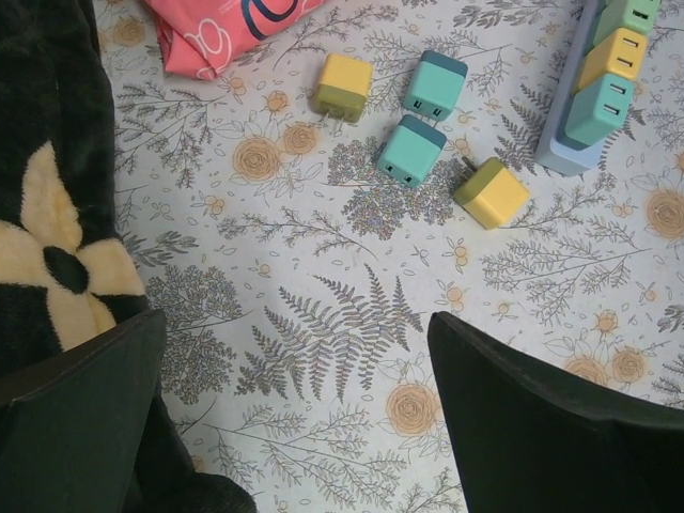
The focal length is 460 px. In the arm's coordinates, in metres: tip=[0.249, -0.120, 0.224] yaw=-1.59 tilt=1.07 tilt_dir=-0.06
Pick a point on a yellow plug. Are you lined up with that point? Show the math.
Yellow plug: pixel (493, 195)
Going straight down, the gripper lands at: (281, 338)
Error right in the image ≈ 0.167 m
Error up in the image ≈ 0.112 m
Image right, in the arm's axes = (cos(yaw), sin(yaw)) = (cos(-1.59), sin(-1.59)) = (-0.019, -1.000)
Image up, in the arm's axes = (-sin(yaw), cos(yaw)) = (1.000, -0.019)
Move = error right × image right + error up × image up = 0.167 × (-0.019, -1.000) + 0.112 × (1.000, -0.019) = (0.109, -0.169) m
New position = tip + move = (0.249, -0.120) + (0.109, -0.169) = (0.358, -0.289) m
Distance to move = √(0.109² + (-0.169)²) = 0.201 m
Lined up (within 0.02 m)? 0.201 ≥ 0.02, so no
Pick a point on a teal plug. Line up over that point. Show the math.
Teal plug: pixel (410, 154)
Going straight down, the gripper lands at: (281, 338)
Error right in the image ≈ 0.101 m
Error up in the image ≈ 0.144 m
Image right, in the arm's axes = (cos(yaw), sin(yaw)) = (cos(-1.59), sin(-1.59)) = (-0.019, -1.000)
Image up, in the arm's axes = (-sin(yaw), cos(yaw)) = (1.000, -0.019)
Move = error right × image right + error up × image up = 0.101 × (-0.019, -1.000) + 0.144 × (1.000, -0.019) = (0.142, -0.104) m
New position = tip + move = (0.249, -0.120) + (0.142, -0.104) = (0.391, -0.224) m
Distance to move = √(0.142² + (-0.104)²) = 0.176 m
Lined up before the move (within 0.02 m)? 0.176 ≥ 0.02, so no
